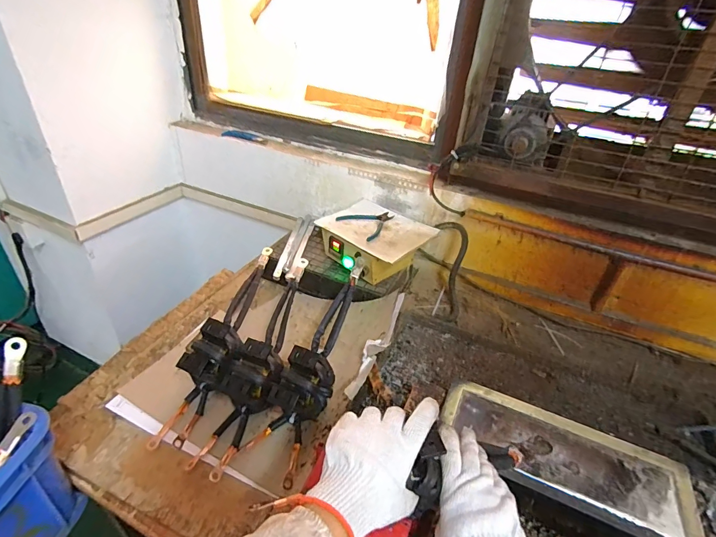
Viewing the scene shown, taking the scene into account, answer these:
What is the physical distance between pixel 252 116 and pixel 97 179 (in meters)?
0.47

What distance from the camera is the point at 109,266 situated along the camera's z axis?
1302mm

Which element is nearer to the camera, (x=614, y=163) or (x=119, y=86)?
(x=614, y=163)

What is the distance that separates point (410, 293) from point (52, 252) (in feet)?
3.75

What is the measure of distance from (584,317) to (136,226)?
1.37m

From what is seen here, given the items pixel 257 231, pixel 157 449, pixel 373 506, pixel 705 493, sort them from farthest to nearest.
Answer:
1. pixel 257 231
2. pixel 157 449
3. pixel 705 493
4. pixel 373 506

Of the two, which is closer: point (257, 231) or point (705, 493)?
point (705, 493)

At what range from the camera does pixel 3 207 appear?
3.685 ft

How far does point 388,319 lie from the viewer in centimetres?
77.2

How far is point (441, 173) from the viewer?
97.7 cm

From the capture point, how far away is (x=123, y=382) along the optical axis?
0.71 metres

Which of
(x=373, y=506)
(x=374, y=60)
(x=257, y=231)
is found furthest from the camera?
(x=257, y=231)

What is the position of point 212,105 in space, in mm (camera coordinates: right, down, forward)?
(-452, -506, 1195)

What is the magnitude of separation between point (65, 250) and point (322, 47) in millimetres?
1021

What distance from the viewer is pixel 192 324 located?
2.737 feet

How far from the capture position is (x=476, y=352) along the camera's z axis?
32.19 inches

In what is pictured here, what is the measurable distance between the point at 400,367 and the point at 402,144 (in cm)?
59.1

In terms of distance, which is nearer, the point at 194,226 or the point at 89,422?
the point at 89,422

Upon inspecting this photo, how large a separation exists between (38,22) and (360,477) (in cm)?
114.3

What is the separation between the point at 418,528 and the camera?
505mm

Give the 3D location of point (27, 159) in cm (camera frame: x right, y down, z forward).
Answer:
(-87.2, -28.7, 101.2)

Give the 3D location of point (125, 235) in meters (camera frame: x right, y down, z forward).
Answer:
(-0.773, -0.110, 1.277)

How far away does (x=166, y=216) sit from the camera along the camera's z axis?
134.6 centimetres
